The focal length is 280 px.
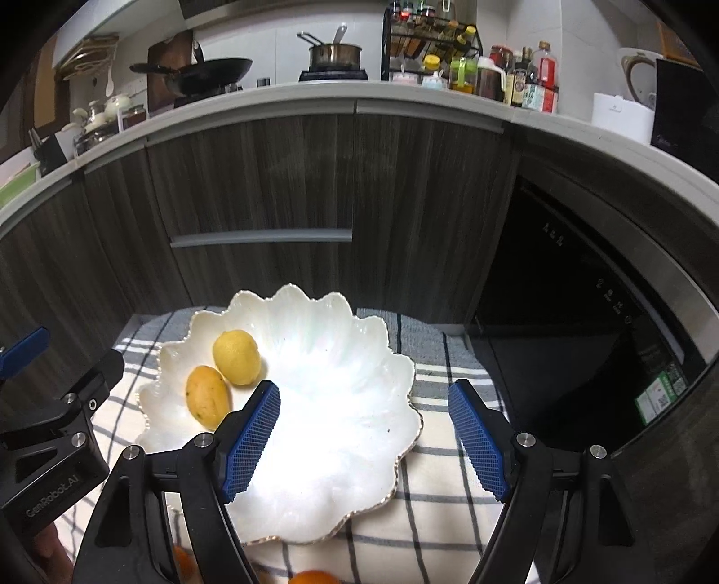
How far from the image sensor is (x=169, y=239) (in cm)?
70.1

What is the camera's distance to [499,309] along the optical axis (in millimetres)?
697

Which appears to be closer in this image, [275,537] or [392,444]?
[275,537]

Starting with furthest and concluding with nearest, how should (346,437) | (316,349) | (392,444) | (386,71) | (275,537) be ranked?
(386,71) → (316,349) → (346,437) → (392,444) → (275,537)

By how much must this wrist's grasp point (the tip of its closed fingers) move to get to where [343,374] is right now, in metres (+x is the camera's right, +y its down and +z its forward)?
(-0.025, 0.039, 0.181)

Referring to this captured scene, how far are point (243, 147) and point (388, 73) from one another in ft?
1.744

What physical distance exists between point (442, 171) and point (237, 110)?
1.707ft

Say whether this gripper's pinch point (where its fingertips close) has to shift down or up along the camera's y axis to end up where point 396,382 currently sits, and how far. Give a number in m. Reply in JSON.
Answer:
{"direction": "down", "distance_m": 0.035}

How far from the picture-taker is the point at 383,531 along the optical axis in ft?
0.633

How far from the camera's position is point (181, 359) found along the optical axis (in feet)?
0.882

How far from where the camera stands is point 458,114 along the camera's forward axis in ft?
1.626

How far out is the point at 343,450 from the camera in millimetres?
251

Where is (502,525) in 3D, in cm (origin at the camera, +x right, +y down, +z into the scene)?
(3.2, 5.0, 4.3)

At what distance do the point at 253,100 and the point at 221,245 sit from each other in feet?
1.396

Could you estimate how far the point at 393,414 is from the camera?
0.819ft

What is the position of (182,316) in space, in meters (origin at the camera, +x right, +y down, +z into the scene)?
(-0.300, 0.012, 0.387)

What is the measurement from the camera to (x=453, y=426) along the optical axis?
277mm

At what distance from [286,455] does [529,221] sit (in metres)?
0.633

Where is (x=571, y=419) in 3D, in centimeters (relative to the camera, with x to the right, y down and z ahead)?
(37.8, 20.1, 37.0)

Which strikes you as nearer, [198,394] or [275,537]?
[275,537]

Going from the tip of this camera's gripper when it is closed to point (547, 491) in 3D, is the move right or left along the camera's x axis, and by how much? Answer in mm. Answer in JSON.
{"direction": "right", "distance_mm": 46}

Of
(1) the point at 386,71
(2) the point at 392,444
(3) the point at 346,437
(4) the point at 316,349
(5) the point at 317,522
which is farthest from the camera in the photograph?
(1) the point at 386,71

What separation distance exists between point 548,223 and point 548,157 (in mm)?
146

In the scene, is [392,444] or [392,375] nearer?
[392,444]

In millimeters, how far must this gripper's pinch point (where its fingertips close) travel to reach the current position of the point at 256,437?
59

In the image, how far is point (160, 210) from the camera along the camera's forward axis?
0.630 metres

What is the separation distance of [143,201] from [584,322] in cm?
112.9
